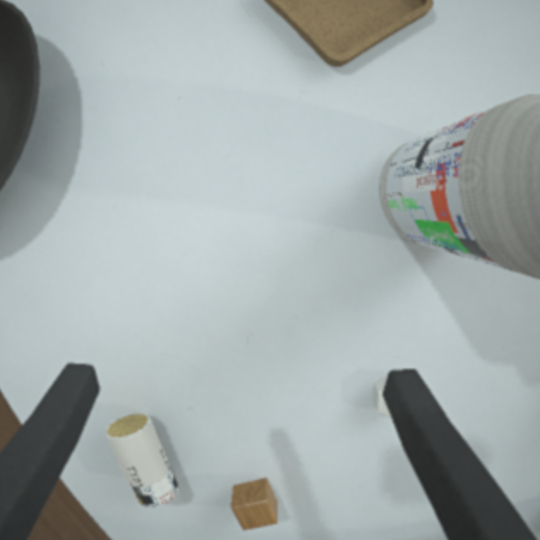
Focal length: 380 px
Q1. Is the bottle located at [535, 189] nearer to the camera than the battery located at [143, 460], or the other way round?
[A] the bottle
[B] the battery
A1. [A]

Q2. I'd like the distance from the camera to the block located at [254, 504].
[A] 0.115 m
[B] 0.031 m
[C] 0.059 m
[D] 0.223 m
A2. [D]

Q3. Which is farther out, point [432, 218] or point [330, 352]?
[A] point [432, 218]
[B] point [330, 352]
A3. [B]

Q4. Identify whichever of point [451, 69] and point [532, 515] lies farther from the camera.
[A] point [532, 515]
[B] point [451, 69]
A4. [A]

Q5. Can you estimate how far the block located at [254, 504] is from the bottle located at [535, 189]?
[A] 0.475 m
[B] 0.242 m
A5. [B]

Q6. how far point [532, 515] from the battery located at [143, 460]
[A] 0.386 m
[B] 0.575 m
[C] 0.259 m
[D] 0.856 m
A6. [A]

Q7. Would you say point [222, 261] sits under 0.6 m away from the camera?
[A] Yes
[B] No
A7. [A]

